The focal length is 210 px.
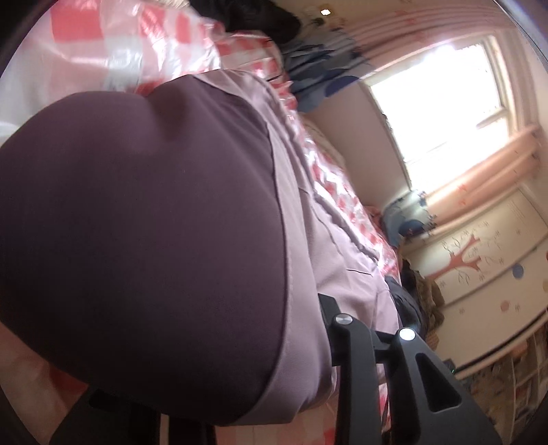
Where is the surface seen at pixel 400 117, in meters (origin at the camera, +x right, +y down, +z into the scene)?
(0.816, -0.749, 1.047)

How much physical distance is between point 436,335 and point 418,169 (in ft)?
4.064

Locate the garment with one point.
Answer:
(144, 240)

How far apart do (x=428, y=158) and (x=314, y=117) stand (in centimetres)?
91.6

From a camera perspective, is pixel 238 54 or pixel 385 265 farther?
pixel 385 265

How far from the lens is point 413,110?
0.993 m

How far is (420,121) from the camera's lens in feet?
3.379

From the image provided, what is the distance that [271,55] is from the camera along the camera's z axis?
21.51 inches

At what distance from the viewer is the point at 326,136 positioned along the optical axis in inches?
40.84

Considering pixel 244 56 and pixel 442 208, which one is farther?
pixel 442 208

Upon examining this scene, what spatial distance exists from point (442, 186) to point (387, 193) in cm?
45.1

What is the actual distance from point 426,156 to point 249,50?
53.30 inches

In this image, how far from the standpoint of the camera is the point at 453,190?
1098 millimetres

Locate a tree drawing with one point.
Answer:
(462, 260)

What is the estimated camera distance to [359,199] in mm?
1374

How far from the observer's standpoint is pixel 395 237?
1367 millimetres

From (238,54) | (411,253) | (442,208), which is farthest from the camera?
(411,253)

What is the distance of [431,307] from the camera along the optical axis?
1012 mm

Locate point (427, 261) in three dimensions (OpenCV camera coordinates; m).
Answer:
(1.383, 0.258, 1.551)
